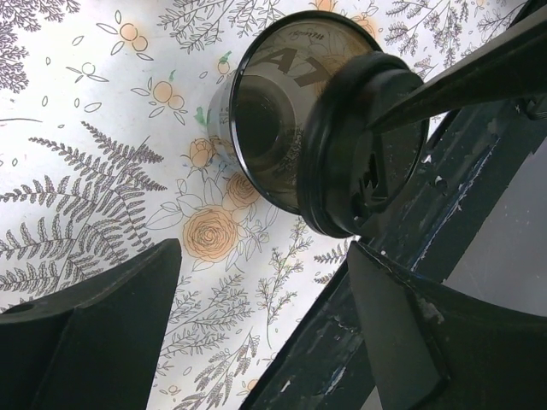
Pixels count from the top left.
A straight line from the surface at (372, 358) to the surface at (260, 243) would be 5.8 in long.
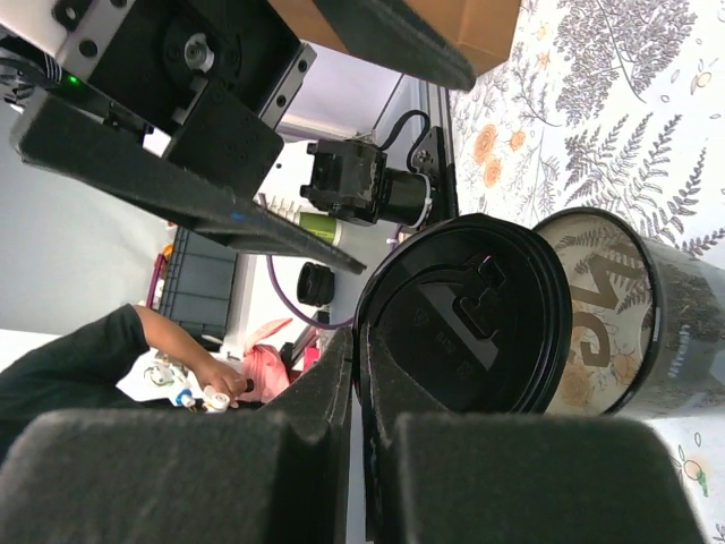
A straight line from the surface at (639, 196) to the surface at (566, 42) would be 6.4 in long.
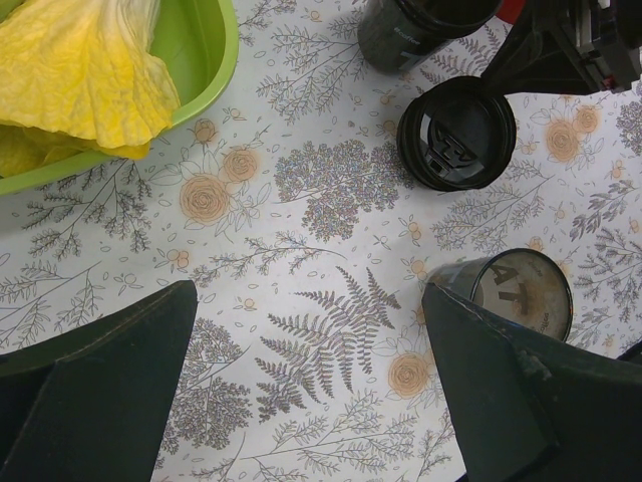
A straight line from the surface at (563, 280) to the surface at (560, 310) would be 1.0 in long.
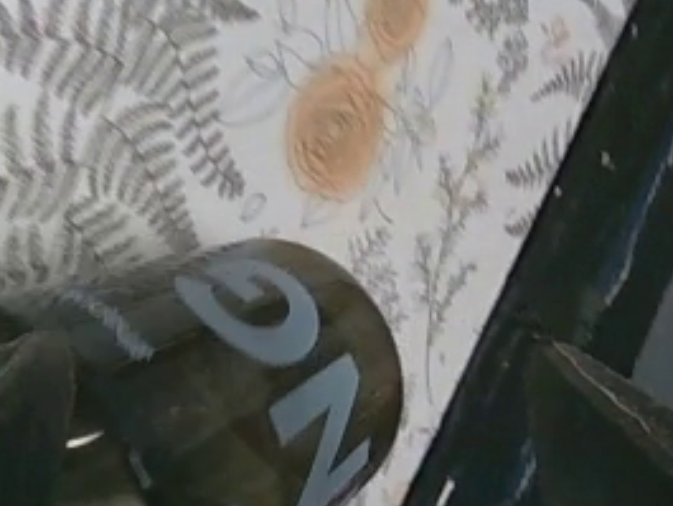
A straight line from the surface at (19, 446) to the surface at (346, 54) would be 7.1 in long.
